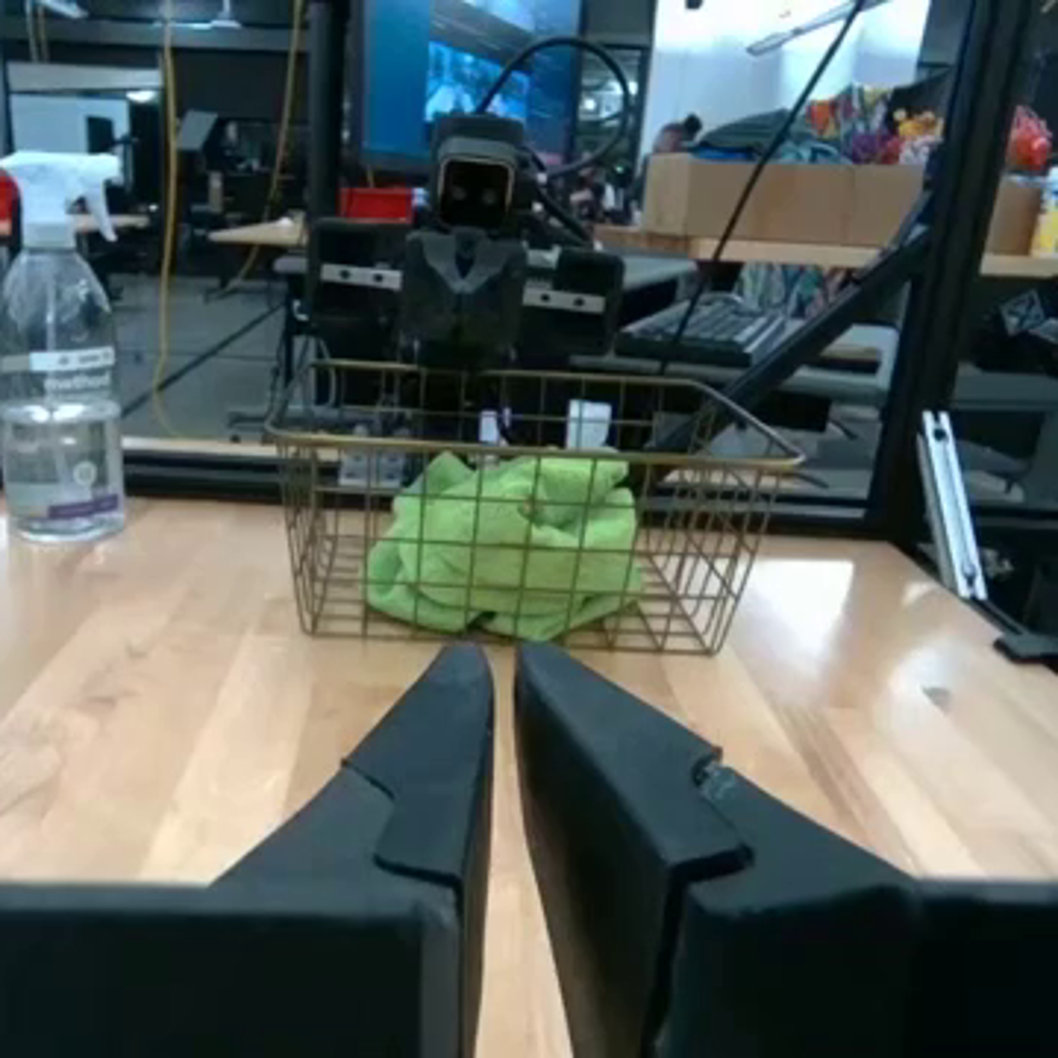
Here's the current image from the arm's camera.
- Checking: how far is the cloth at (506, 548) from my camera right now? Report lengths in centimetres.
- 52.1 cm.
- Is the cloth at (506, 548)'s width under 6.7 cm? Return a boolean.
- False
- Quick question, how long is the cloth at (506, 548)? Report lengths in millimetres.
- 151 mm.
